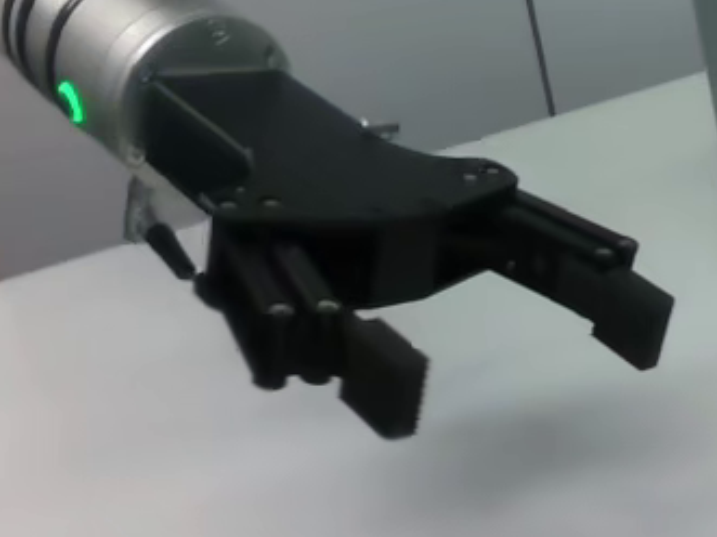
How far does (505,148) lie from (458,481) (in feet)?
1.07

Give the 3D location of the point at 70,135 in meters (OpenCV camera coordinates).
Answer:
(-0.187, -0.088, 0.881)

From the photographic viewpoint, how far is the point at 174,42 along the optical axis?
0.38 meters

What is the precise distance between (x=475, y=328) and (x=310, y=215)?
9.95 inches

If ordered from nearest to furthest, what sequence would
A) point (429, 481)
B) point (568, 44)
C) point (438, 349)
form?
point (429, 481)
point (438, 349)
point (568, 44)

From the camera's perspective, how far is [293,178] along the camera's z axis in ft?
1.11

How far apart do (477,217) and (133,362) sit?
304mm

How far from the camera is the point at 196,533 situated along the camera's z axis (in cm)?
48.2

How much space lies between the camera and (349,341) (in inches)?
11.74

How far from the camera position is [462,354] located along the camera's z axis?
54.9 cm

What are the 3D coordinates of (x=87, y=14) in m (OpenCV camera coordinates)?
(-0.080, -0.076, 0.397)

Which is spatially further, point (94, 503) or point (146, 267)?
point (146, 267)

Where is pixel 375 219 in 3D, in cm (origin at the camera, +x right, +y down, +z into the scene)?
(0.4, -1.2, 32.7)

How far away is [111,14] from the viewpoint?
1.289 ft

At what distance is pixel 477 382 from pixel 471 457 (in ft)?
0.17

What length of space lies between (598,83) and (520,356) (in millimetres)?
403

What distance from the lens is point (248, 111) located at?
14.50 inches

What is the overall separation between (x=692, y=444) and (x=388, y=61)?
1.573ft

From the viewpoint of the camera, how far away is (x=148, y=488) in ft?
1.71

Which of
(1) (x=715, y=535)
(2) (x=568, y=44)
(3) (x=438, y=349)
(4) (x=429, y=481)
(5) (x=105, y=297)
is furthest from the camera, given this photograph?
(2) (x=568, y=44)

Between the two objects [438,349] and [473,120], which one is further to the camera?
[473,120]

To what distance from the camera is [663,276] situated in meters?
0.56

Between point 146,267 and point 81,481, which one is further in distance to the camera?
point 146,267
